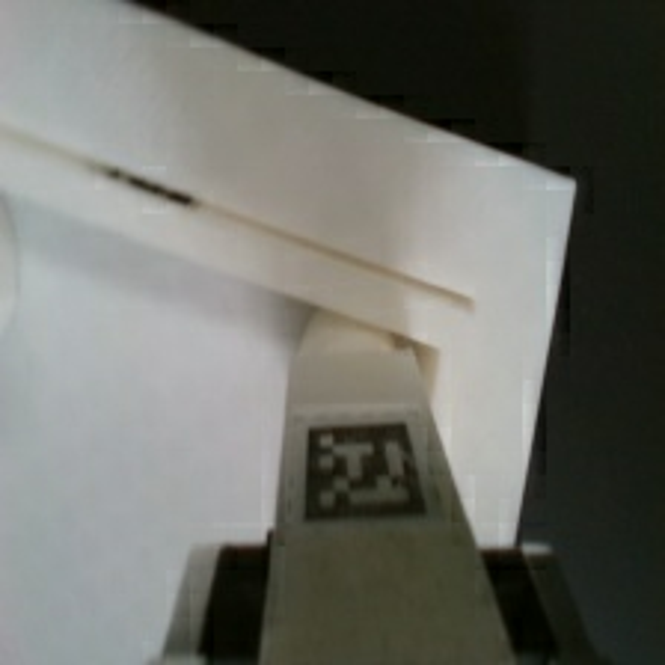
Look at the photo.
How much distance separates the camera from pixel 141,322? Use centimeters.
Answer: That's 13.7 centimeters.
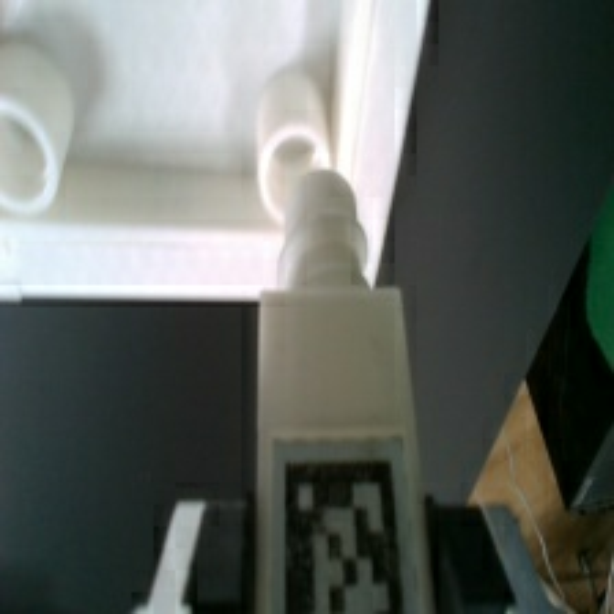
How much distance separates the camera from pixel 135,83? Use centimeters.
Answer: That's 19.1 centimeters.
